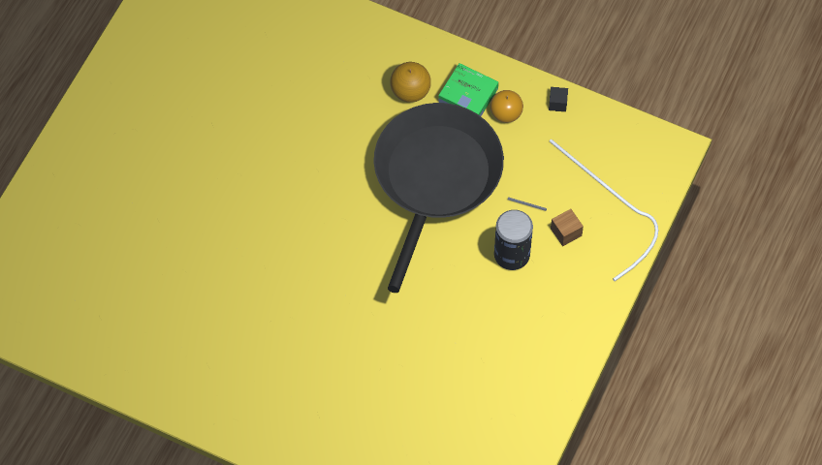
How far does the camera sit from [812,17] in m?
5.249

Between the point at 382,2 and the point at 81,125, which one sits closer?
the point at 81,125

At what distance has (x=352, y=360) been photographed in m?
4.196

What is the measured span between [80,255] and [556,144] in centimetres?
90.3

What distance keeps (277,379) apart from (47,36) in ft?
4.538

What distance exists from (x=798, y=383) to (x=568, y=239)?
828 millimetres

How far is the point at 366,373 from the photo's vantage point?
4185 mm

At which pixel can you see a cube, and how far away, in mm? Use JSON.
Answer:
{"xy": [558, 99], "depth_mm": 4394}

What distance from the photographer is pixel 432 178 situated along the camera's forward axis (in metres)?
4.353

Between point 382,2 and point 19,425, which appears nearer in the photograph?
point 19,425

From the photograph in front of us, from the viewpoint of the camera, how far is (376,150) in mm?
4334

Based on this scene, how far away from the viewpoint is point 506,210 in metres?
4.328

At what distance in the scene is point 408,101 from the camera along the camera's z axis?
4.398 meters

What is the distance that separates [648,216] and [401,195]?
0.455 meters

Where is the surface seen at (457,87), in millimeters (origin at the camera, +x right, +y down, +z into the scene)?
(86, -272, 4411)

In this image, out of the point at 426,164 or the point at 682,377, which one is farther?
the point at 682,377

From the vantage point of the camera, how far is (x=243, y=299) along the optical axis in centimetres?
424.9

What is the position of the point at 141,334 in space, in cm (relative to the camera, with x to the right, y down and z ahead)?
(-48.5, 18.4, 421.9)
